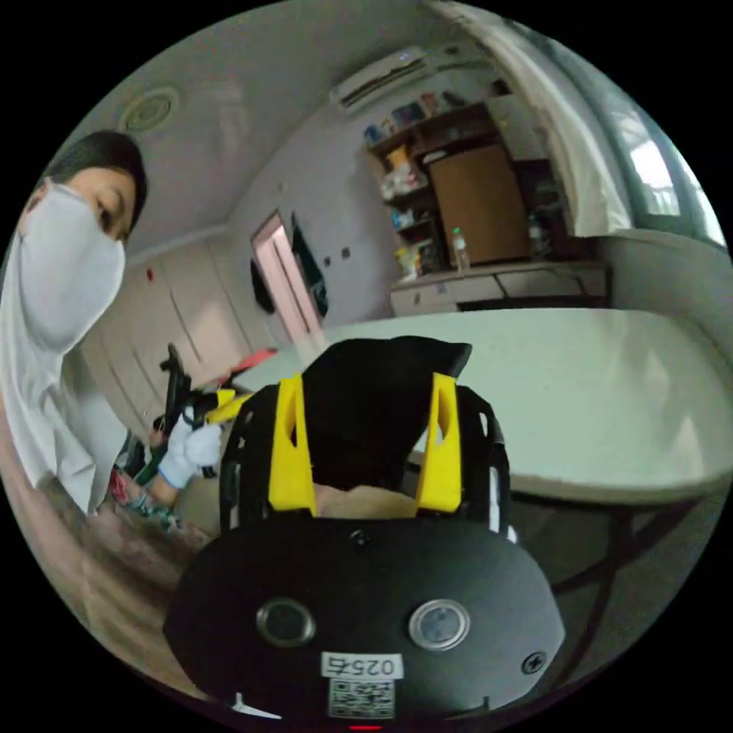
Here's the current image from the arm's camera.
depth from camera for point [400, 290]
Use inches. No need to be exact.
It's about 61 in away.

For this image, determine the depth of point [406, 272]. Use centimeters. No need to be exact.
Close to 171 cm.

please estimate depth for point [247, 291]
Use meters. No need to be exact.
It's about 3.63 m away.

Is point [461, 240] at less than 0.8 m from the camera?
No.

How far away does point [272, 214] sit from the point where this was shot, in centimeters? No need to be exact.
242 cm.

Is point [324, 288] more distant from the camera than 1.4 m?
Yes.

